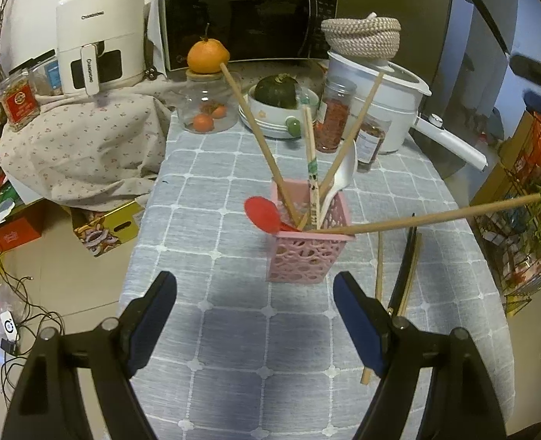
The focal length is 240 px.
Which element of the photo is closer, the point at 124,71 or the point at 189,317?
the point at 189,317

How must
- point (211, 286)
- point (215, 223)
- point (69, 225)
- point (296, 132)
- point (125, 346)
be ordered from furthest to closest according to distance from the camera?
point (69, 225)
point (296, 132)
point (215, 223)
point (211, 286)
point (125, 346)

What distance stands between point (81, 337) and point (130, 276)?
0.746 feet

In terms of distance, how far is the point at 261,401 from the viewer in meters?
0.18

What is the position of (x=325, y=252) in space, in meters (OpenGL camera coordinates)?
(0.054, -0.031, -0.224)

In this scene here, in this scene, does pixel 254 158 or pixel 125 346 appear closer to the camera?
pixel 125 346

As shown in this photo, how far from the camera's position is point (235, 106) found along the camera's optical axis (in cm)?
47.6

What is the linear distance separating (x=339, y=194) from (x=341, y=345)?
165 millimetres

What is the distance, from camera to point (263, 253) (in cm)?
29.9

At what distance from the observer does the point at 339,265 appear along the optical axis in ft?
0.98

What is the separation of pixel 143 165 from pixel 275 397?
1.882ft

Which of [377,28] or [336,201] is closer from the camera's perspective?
[336,201]

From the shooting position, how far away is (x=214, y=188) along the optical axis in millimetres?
360

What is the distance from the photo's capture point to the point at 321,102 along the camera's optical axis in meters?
0.39

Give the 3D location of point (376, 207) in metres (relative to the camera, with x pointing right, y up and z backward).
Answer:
(0.178, 0.020, -0.372)

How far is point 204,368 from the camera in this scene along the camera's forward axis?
201 mm

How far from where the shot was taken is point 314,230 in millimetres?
208

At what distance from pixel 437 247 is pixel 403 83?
0.29 m

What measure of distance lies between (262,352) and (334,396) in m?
0.09

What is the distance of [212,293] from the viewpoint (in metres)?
0.26

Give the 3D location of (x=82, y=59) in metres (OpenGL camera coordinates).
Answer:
(-0.367, 0.319, -0.277)

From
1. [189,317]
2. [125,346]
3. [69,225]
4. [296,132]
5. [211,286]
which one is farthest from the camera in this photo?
[69,225]

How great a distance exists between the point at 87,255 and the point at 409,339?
2.616ft
